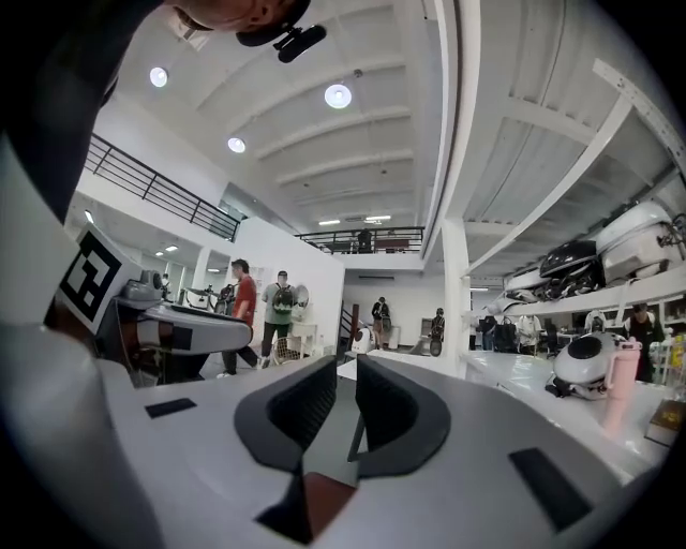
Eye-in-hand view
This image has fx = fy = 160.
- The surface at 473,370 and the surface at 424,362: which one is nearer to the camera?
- The surface at 424,362.
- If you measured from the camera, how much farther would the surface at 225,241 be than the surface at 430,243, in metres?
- ~1.43 metres.
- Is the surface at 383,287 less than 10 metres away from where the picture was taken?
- Yes.
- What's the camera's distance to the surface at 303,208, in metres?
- ~7.66 metres.
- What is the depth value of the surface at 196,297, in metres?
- ~3.02 metres.
